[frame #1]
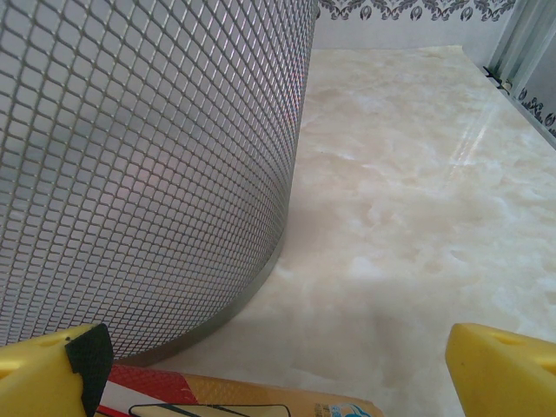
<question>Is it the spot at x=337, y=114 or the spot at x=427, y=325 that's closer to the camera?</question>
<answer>The spot at x=427, y=325.</answer>
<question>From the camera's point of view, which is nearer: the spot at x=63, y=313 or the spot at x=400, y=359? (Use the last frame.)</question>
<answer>The spot at x=63, y=313 is closer to the camera.</answer>
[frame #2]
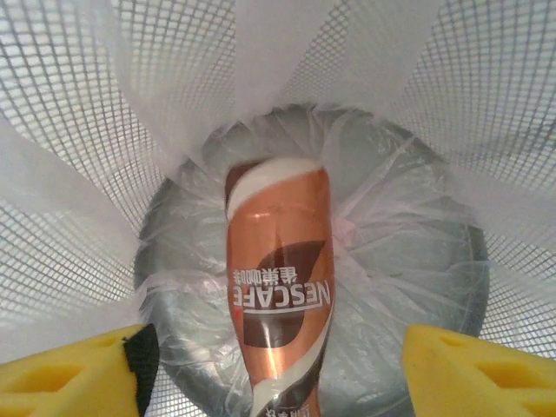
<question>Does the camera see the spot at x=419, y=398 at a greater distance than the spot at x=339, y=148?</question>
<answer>No</answer>
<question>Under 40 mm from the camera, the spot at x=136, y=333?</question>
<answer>No</answer>
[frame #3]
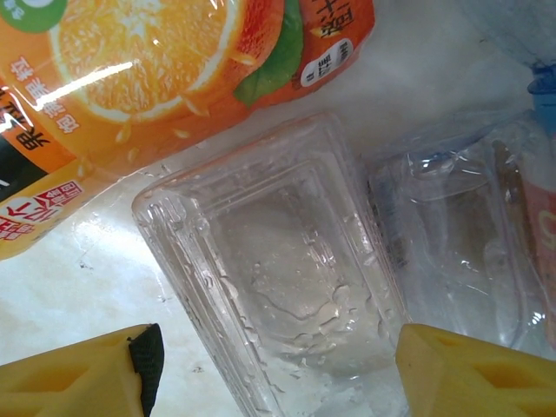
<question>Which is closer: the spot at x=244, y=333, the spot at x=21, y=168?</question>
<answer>Should be the spot at x=21, y=168.</answer>
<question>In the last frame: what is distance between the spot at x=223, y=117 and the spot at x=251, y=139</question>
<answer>The distance is about 45 mm.</answer>
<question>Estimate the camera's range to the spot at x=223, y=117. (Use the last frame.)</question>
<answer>Somewhere near 86 mm.</answer>
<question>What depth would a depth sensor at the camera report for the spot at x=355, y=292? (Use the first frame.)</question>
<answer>Approximately 195 mm.</answer>
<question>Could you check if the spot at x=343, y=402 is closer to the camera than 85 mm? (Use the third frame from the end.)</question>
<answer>No</answer>
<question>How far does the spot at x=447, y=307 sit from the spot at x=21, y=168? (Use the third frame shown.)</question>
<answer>Roughly 165 mm.</answer>
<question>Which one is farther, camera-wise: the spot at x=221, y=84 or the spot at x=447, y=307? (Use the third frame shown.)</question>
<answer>That would be the spot at x=447, y=307.</answer>
